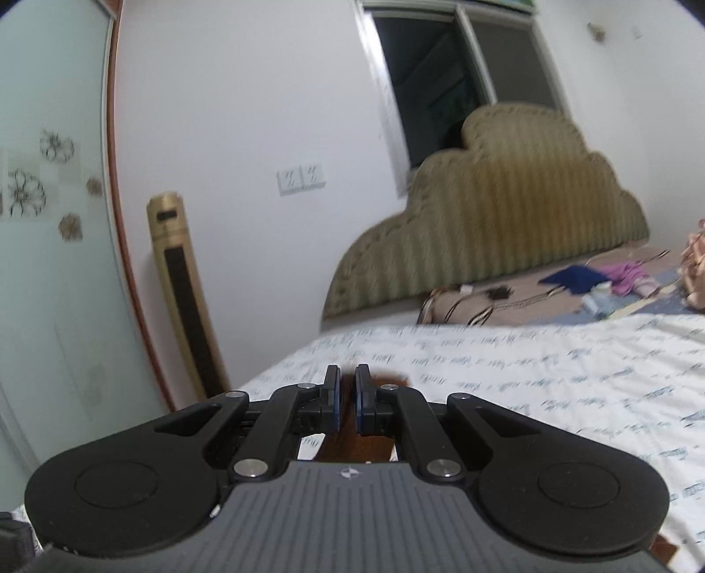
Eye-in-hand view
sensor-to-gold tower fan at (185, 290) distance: 92.5 centimetres
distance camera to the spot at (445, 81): 123.6 centimetres
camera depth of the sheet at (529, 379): 46.1 centimetres
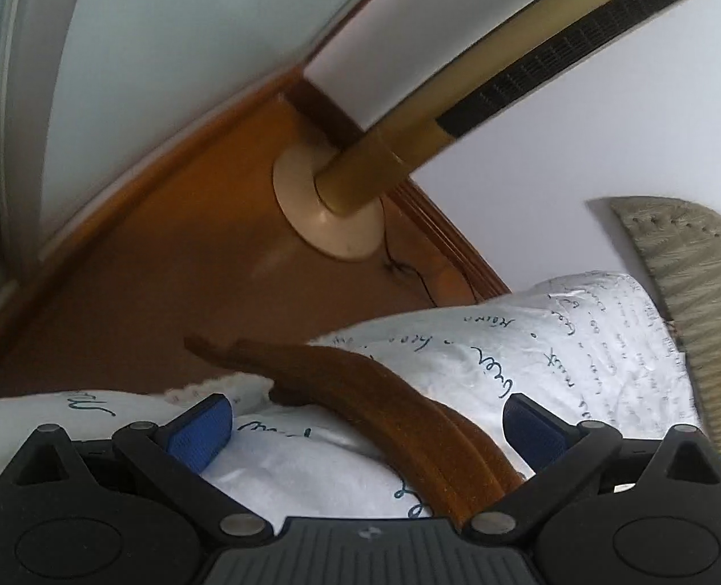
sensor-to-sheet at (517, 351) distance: 24.7 centimetres
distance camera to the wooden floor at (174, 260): 72.5 centimetres
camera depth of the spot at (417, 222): 118.1 centimetres
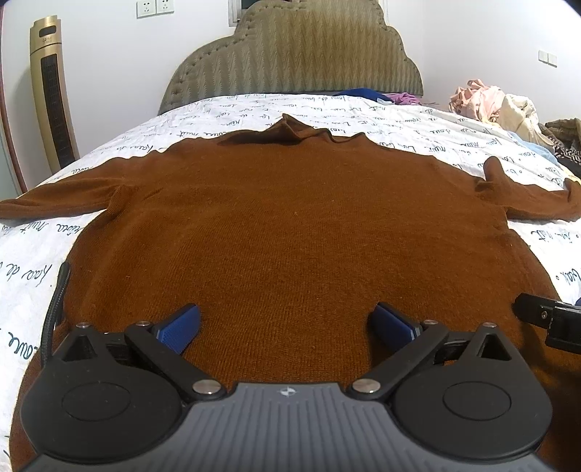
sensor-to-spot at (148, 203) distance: 22.6 centimetres
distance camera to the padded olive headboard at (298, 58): 120.3 centimetres
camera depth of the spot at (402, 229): 19.8 centimetres
